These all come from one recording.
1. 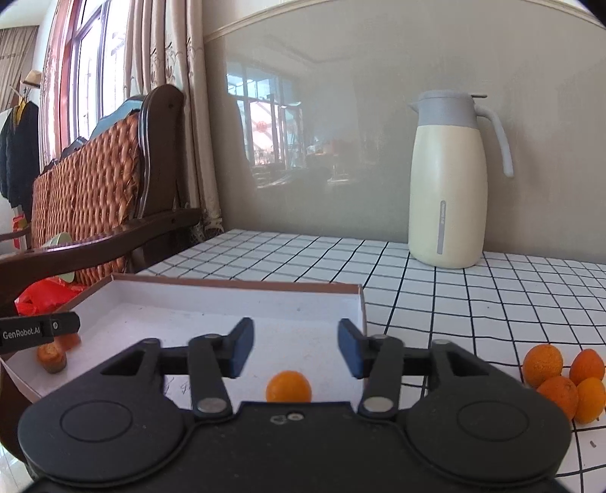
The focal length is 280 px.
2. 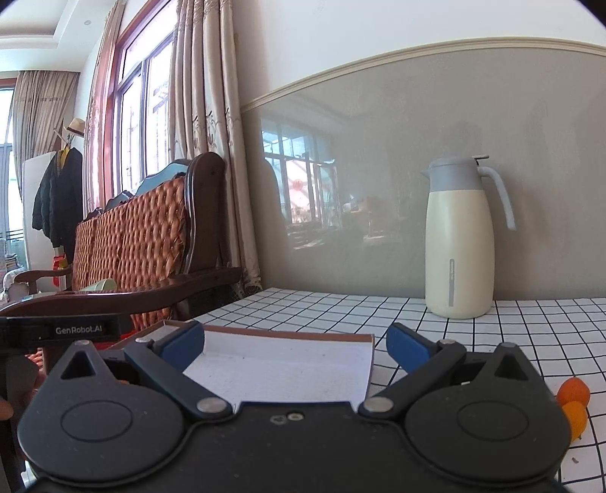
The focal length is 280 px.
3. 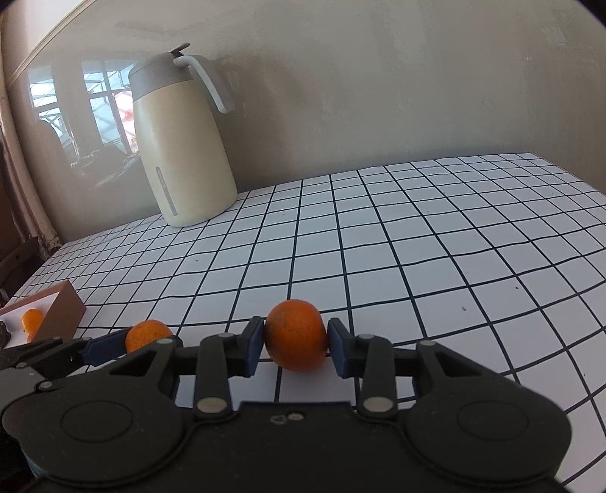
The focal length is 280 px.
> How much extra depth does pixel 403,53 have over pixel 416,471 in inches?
12.7
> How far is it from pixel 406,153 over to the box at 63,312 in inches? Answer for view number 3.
22.2
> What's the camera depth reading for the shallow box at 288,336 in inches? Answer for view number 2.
13.9
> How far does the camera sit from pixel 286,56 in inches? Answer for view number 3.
15.1
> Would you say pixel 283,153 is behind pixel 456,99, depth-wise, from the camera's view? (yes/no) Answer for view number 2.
Yes.
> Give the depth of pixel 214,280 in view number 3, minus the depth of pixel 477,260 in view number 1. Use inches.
-4.6
